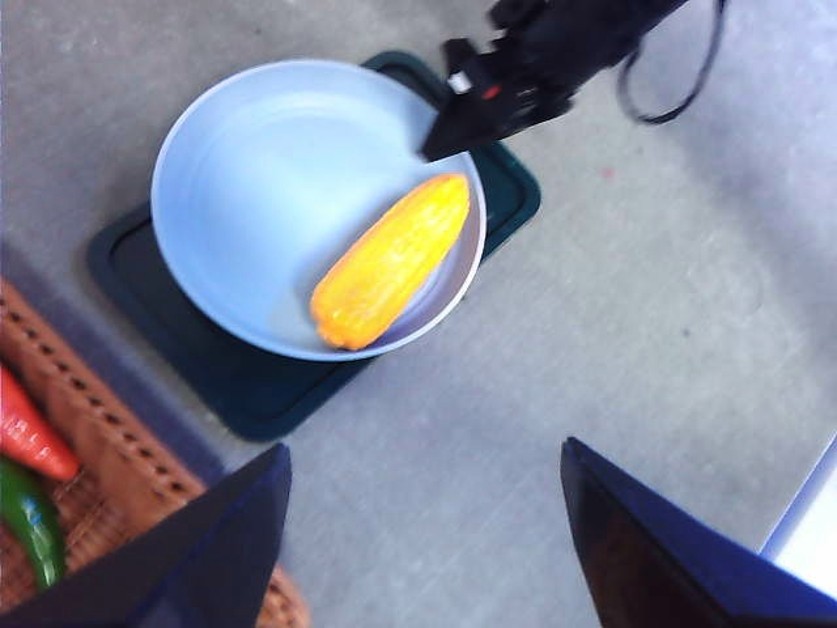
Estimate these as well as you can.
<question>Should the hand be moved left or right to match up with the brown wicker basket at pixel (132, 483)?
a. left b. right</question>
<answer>a</answer>
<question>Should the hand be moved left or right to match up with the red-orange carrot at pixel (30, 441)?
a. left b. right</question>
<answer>a</answer>
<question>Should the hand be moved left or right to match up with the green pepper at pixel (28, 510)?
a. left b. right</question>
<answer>a</answer>
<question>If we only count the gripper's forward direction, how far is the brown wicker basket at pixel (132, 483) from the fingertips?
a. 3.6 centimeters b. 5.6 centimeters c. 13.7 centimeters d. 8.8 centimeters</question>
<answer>c</answer>
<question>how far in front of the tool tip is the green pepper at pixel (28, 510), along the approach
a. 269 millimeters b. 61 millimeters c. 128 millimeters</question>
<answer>c</answer>
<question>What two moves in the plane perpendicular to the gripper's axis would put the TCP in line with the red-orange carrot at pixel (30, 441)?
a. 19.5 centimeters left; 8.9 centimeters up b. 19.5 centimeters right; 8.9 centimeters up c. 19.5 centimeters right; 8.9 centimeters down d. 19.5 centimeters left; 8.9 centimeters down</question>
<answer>d</answer>
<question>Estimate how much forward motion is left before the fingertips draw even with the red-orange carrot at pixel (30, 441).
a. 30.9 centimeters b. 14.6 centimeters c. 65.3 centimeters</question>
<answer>b</answer>
